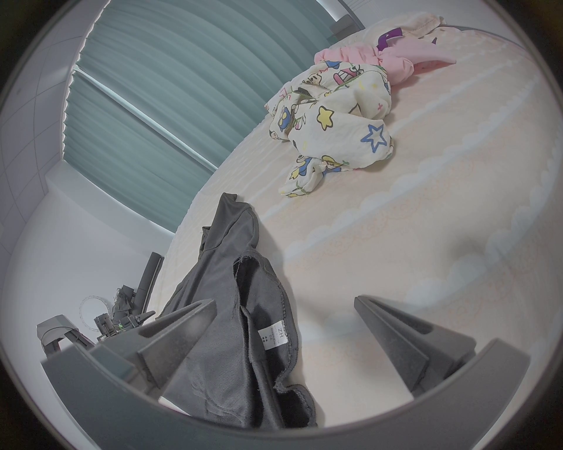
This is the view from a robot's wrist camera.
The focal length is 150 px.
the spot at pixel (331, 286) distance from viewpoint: 0.108 m
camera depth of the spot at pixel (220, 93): 0.994 m
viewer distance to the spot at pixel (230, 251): 0.235 m
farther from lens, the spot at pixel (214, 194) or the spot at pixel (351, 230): the spot at pixel (214, 194)
